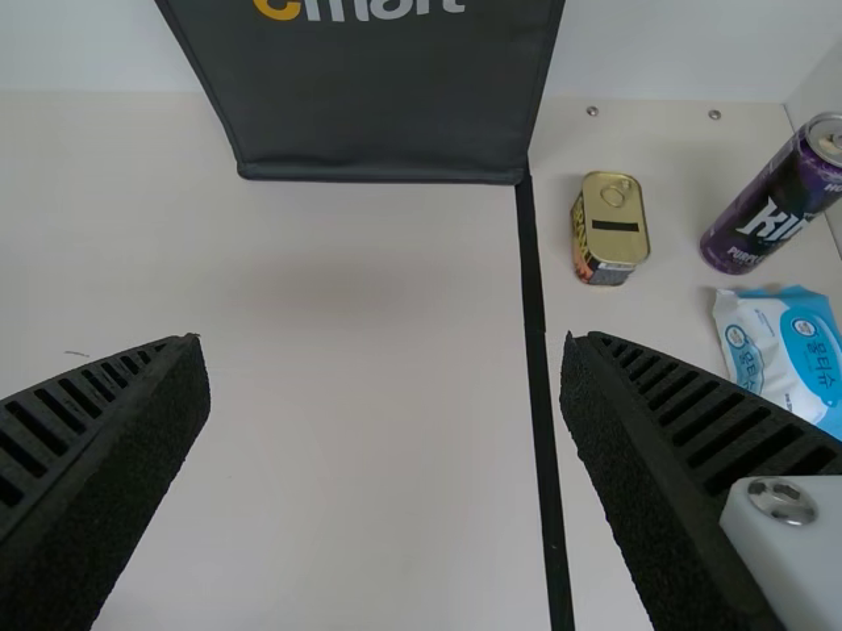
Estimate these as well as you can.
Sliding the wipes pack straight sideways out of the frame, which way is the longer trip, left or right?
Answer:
left
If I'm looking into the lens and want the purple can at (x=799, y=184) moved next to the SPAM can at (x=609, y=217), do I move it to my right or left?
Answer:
right
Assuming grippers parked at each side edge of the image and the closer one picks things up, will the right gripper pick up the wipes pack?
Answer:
yes
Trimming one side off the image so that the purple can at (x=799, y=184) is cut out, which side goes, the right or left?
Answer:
right
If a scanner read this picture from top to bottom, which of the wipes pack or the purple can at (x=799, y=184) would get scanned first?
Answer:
the purple can
